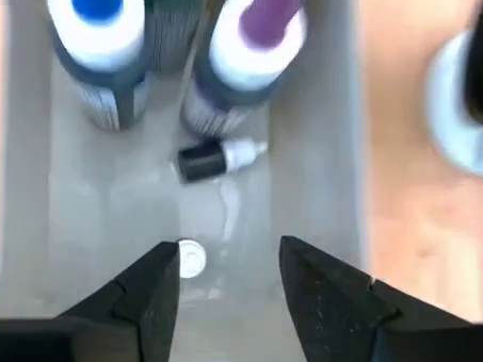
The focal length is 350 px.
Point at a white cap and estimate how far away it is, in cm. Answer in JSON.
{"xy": [102, 44], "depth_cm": 10.2}
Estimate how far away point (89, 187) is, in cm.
19.1
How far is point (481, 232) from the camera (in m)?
0.233
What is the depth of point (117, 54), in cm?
10.5
